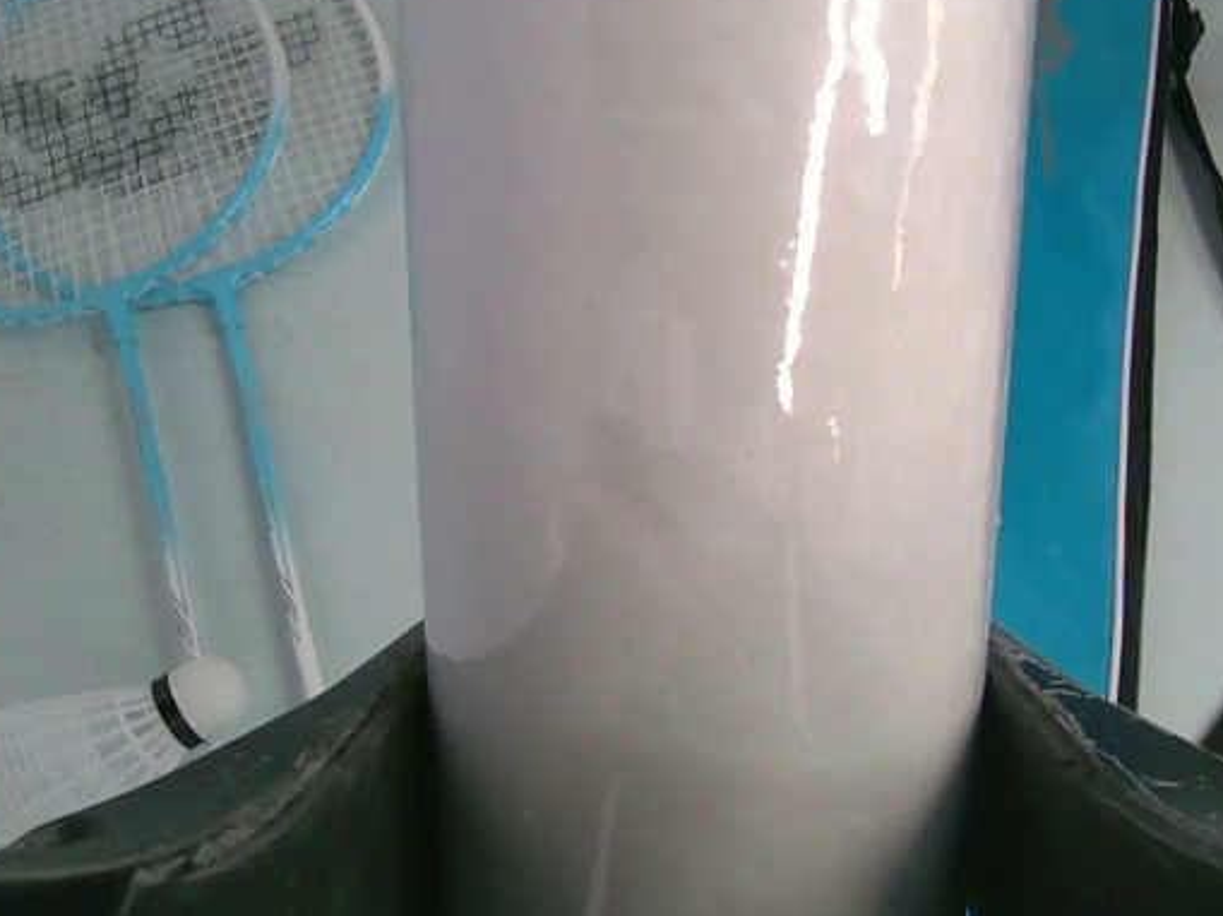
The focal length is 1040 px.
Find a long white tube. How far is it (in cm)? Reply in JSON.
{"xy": [719, 104], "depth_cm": 7.9}
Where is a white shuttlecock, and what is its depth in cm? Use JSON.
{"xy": [54, 753], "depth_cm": 31.4}
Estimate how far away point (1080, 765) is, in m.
0.09
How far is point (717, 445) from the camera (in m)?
0.09
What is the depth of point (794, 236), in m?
0.08
